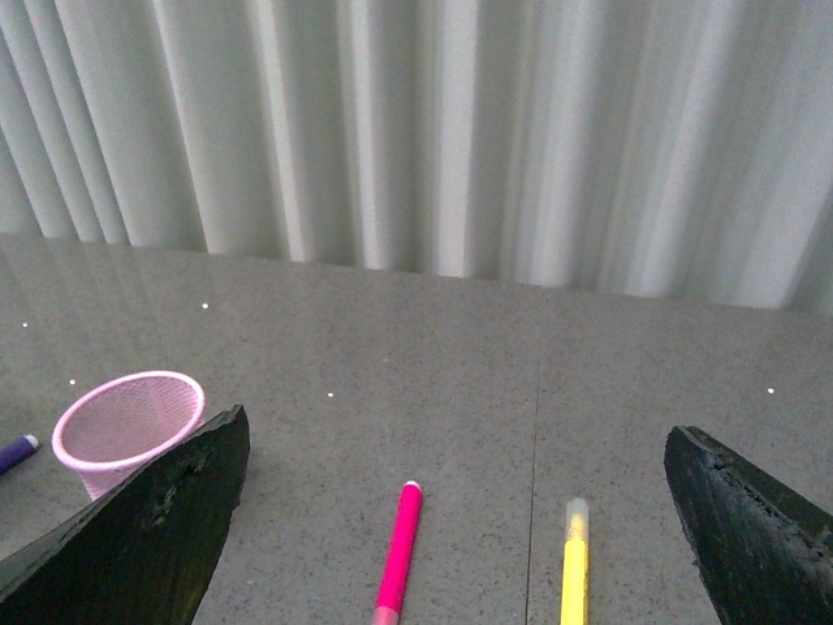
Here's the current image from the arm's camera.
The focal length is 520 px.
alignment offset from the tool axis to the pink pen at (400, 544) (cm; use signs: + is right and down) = -1.9, 23.0
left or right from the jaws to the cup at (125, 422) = left
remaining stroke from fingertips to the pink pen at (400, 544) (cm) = 14.5
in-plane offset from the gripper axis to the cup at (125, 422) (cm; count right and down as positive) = -21.4, 17.5
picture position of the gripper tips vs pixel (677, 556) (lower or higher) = higher
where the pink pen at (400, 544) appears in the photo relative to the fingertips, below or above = below
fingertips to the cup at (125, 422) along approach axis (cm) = 20.0
